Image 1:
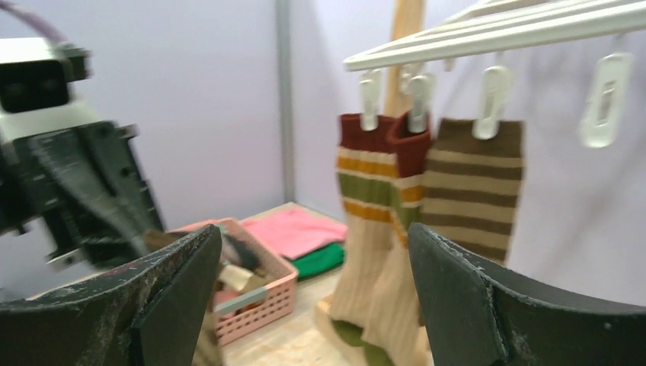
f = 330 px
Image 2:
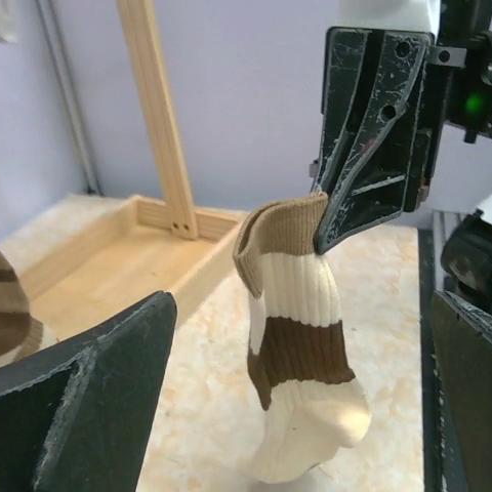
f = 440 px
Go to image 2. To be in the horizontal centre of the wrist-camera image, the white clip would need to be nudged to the right.
